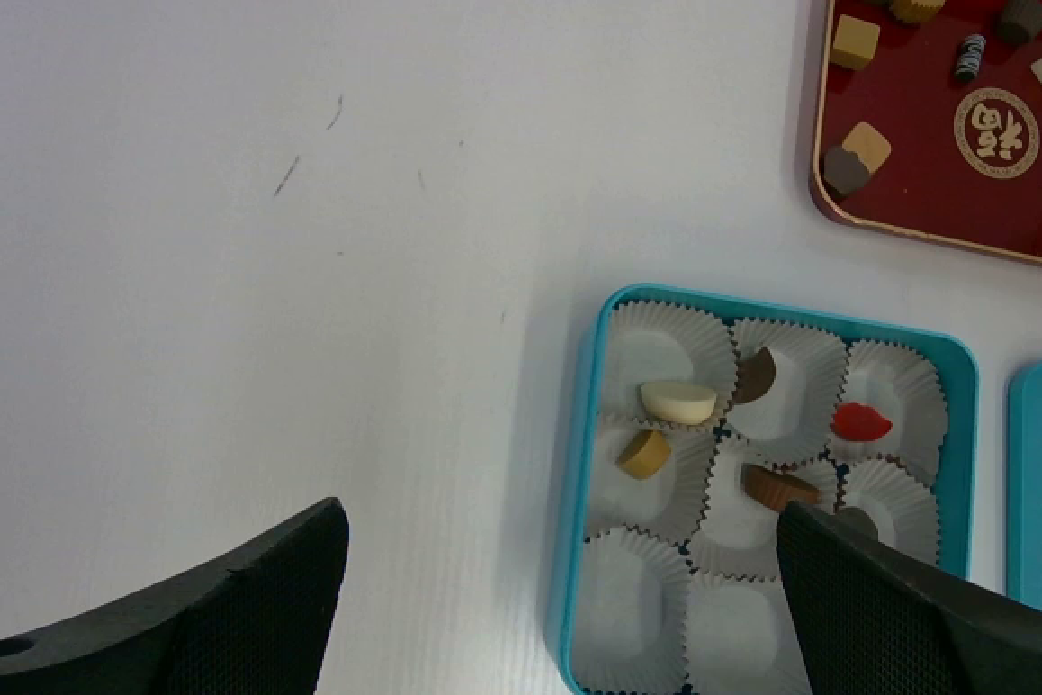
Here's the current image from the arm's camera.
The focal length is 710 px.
Which direction, left or right, in the image should the gold emblem be carried to place it onto the vacant crinkled paper cup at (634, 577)?
left

In a right-to-left scan of the image, is the gold emblem met before or after the midpoint?
before

Suppose the picture is drawn on a screen starting at its bottom row. Which shows up first, the gold emblem or the vacant crinkled paper cup?
the vacant crinkled paper cup

In top-left-origin pixel coordinates, is the y of the vacant crinkled paper cup minus the y of the gold emblem positive or negative?
positive

